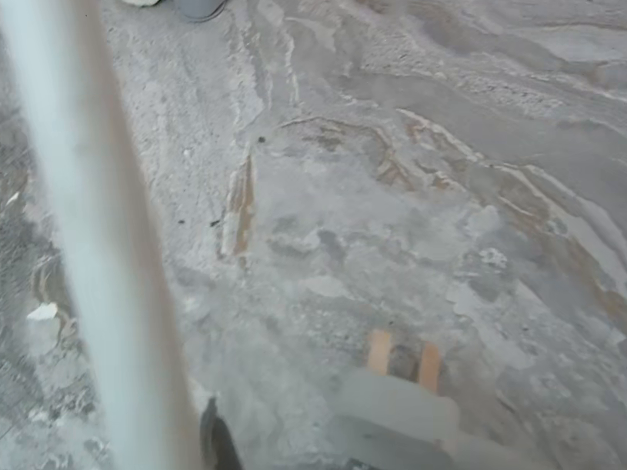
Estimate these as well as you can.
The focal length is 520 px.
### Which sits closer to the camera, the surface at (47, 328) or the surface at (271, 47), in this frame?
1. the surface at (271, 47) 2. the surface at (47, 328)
2. the surface at (47, 328)

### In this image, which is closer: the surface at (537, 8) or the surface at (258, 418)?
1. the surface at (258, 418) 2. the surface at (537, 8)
1. the surface at (258, 418)

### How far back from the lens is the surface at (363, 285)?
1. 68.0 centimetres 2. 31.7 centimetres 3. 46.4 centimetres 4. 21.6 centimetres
4. 21.6 centimetres

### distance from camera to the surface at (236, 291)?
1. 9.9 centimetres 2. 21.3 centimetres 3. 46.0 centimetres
2. 21.3 centimetres

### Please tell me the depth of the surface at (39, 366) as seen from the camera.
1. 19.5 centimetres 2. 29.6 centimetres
1. 19.5 centimetres

